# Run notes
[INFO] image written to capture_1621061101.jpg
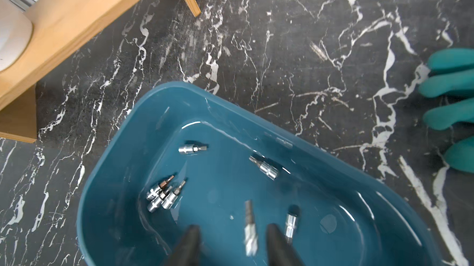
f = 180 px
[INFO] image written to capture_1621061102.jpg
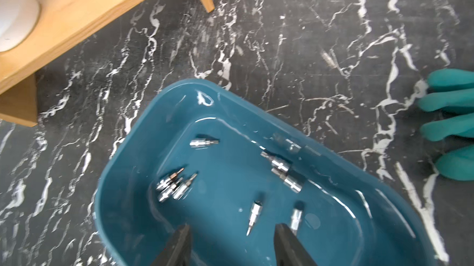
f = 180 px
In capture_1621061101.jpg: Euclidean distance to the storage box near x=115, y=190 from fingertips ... 16 centimeters.
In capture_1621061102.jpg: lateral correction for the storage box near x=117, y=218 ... Left.
